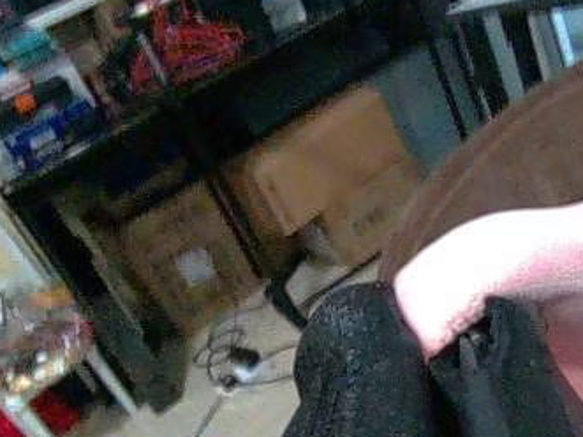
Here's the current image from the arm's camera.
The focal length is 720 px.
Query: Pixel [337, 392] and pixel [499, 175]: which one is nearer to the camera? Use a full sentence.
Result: In the depth comparison of pixel [337, 392] and pixel [499, 175], the closer one is pixel [337, 392].
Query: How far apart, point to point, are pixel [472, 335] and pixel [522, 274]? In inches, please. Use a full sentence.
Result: Taking depth into account, pixel [472, 335] and pixel [522, 274] are 0.5 inches apart.
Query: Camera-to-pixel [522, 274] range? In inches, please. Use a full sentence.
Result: The scene depth at pixel [522, 274] is 3.2 inches.
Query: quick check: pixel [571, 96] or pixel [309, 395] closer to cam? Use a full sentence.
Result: Of pixel [309, 395] and pixel [571, 96], the one nearer the lens is pixel [309, 395].
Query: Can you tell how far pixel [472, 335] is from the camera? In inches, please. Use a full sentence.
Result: The scene depth at pixel [472, 335] is 2.9 inches.
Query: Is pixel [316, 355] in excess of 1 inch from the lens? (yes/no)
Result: Yes
